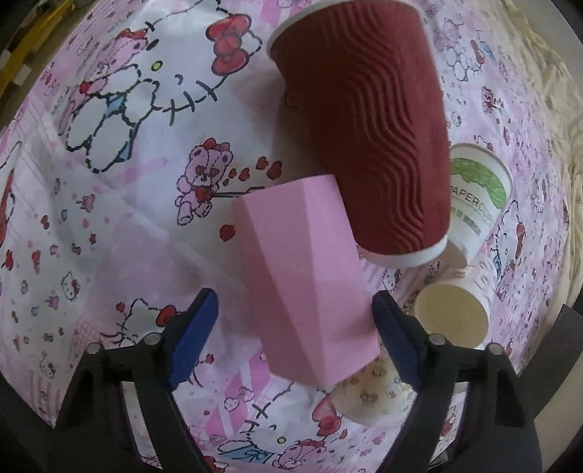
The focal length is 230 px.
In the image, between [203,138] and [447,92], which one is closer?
[203,138]

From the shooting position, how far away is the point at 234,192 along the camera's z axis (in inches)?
5.02

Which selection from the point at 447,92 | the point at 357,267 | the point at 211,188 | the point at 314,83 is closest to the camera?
the point at 314,83

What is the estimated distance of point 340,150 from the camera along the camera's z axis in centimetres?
9.4

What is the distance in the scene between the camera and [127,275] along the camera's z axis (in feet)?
0.359

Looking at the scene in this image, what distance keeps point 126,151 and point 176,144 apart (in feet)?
0.098

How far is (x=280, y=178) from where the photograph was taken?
0.438 feet

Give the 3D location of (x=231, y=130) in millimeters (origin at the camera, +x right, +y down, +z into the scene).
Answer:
(-36, -62, 122)

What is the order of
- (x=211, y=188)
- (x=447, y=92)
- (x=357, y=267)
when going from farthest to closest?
(x=447, y=92) > (x=211, y=188) > (x=357, y=267)

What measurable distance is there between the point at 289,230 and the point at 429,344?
0.227ft

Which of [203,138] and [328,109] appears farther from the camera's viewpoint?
[203,138]

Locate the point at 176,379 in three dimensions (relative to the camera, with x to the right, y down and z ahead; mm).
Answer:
(-40, 50, 61)

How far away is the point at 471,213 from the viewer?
12.0 centimetres

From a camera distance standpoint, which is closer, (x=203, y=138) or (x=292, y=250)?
(x=292, y=250)

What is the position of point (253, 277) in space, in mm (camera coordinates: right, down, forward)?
(-16, 18, 98)

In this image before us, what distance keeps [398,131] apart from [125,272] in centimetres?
15.7

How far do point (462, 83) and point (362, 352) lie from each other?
1.034ft

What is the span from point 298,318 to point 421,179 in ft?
0.261

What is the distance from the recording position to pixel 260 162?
0.424 ft

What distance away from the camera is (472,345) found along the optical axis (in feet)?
0.407

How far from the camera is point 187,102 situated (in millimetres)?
106

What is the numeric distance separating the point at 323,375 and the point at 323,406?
117 millimetres

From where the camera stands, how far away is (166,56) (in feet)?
0.293
